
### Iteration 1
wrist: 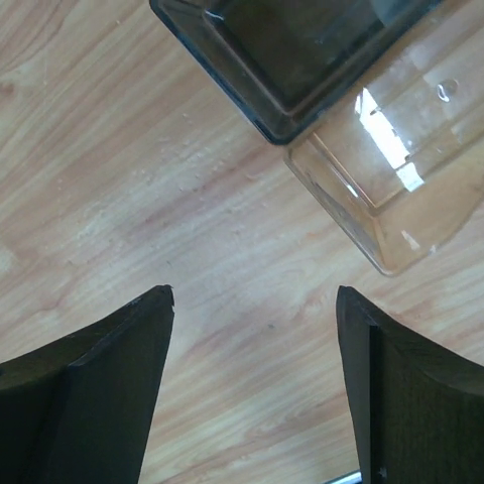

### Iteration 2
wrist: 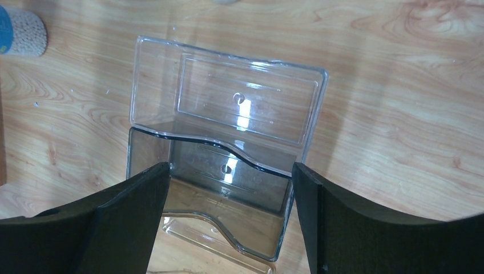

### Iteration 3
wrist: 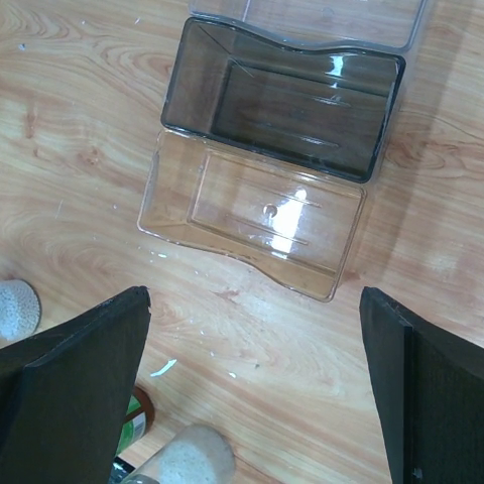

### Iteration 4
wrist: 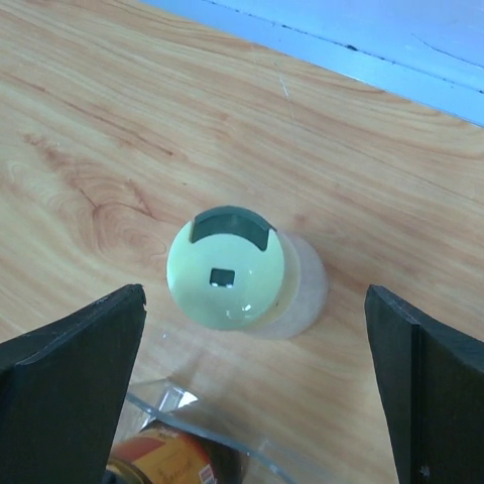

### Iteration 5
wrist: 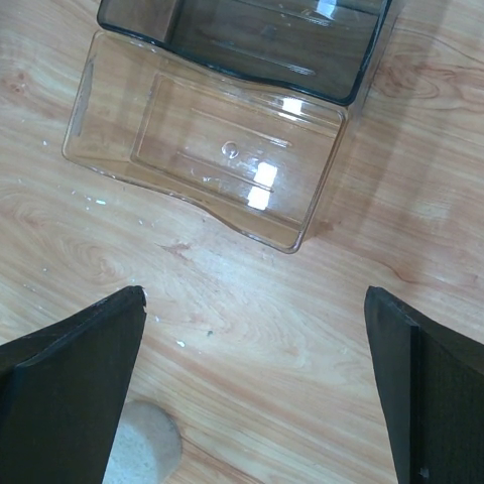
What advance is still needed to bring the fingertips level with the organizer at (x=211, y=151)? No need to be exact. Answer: 0.17 m
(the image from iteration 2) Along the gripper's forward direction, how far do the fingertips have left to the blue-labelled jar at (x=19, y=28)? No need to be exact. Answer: 0.21 m
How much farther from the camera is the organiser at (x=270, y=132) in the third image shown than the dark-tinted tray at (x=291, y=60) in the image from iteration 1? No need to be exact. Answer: 0.13 m
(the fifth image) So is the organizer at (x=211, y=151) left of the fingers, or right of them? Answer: Left
